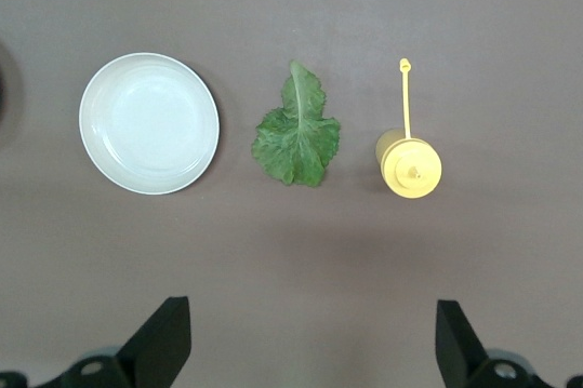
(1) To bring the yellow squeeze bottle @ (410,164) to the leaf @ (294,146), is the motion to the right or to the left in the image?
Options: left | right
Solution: left
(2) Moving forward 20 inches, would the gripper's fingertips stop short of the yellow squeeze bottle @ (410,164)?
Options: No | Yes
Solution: No
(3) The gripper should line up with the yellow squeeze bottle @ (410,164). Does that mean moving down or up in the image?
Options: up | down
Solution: up
